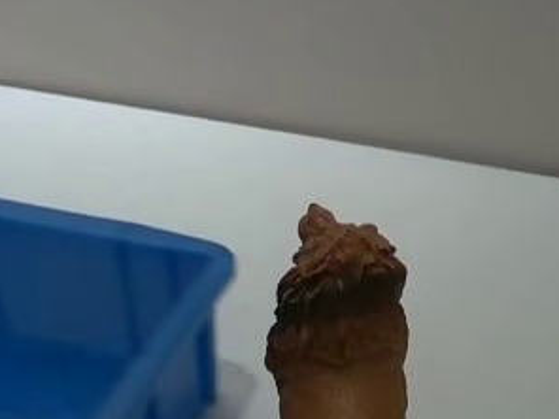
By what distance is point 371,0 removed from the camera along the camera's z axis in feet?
1.694

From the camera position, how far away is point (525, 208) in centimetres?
47.6

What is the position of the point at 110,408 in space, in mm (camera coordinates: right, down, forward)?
(-54, 65, 238)

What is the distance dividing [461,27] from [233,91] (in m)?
0.179

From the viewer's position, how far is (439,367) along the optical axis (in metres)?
0.355

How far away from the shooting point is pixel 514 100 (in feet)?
1.695

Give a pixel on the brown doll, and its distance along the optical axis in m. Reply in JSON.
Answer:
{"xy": [338, 368], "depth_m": 0.161}

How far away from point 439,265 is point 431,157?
127 mm

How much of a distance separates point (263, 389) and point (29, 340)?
0.386 feet

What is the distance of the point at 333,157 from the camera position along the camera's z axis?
1.741 ft

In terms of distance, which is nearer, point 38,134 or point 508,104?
point 508,104

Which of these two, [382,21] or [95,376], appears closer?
[95,376]

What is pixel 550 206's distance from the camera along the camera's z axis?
1.567 feet

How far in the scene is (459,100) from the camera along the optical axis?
531 mm

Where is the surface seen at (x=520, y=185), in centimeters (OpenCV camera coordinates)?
(16.3, -1.6, 49.7)

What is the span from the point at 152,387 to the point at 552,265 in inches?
10.57

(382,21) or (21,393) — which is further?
(382,21)

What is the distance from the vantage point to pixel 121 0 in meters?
0.575
